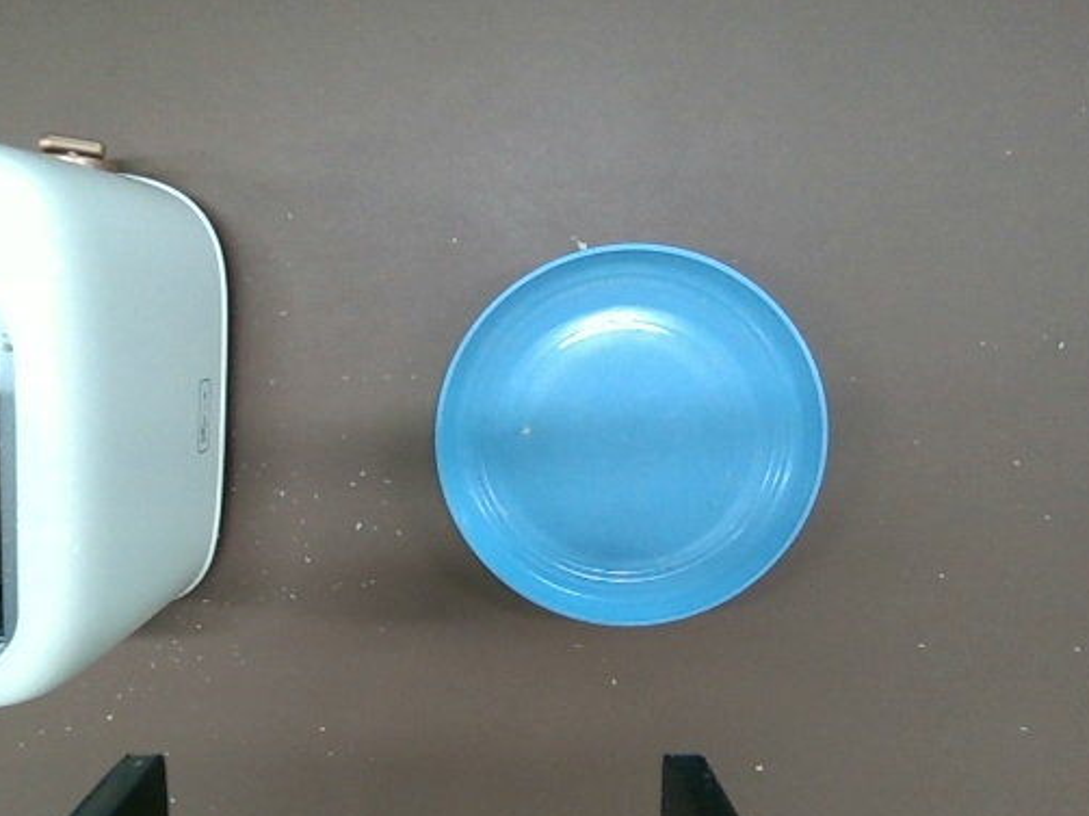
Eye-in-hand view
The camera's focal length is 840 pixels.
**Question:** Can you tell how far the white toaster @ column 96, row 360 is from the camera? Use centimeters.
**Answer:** 32 centimeters

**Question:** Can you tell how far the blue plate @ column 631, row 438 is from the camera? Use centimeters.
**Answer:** 45 centimeters

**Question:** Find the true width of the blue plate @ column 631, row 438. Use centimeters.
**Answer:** 20 centimeters

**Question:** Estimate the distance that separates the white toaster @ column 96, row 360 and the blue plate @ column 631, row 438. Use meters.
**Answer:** 0.26 meters

